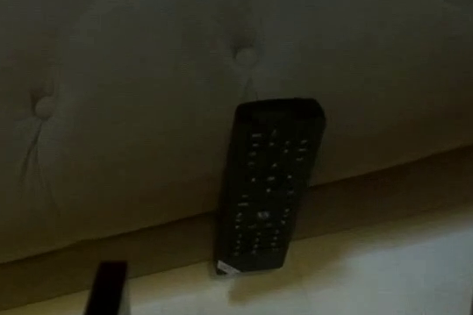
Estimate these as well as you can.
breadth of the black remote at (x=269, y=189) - 5.5 centimetres.
